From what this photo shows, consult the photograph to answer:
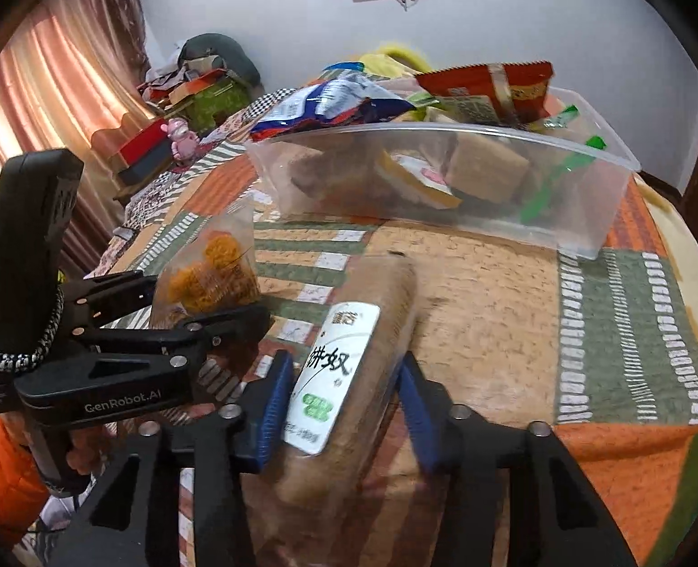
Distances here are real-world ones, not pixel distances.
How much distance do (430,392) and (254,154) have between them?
0.612 ft

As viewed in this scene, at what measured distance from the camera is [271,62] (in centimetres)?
125.3

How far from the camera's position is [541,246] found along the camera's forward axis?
5.38 inches

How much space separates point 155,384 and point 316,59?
1743 mm

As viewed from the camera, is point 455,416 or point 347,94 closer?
point 455,416

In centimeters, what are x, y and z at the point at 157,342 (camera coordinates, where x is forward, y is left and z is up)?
(9.4, 7.9, -2.4)

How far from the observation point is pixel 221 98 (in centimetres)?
125.6

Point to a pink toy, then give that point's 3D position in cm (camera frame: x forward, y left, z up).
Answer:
(181,132), at (83.6, 65.0, 60.0)

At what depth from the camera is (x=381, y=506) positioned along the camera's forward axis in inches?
3.04

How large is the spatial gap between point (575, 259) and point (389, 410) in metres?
0.138

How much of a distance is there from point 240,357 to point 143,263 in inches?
9.43

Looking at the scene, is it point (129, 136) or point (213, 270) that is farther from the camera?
point (129, 136)

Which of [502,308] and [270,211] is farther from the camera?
[270,211]

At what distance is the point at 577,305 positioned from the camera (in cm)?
10.9

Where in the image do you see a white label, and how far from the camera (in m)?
(351, 363), 0.091 m

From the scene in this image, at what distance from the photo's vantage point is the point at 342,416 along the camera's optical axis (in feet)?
0.267

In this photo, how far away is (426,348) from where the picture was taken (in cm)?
11.7

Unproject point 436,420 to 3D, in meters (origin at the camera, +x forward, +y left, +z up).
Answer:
(0.073, -0.026, -0.041)

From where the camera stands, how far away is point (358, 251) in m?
0.168
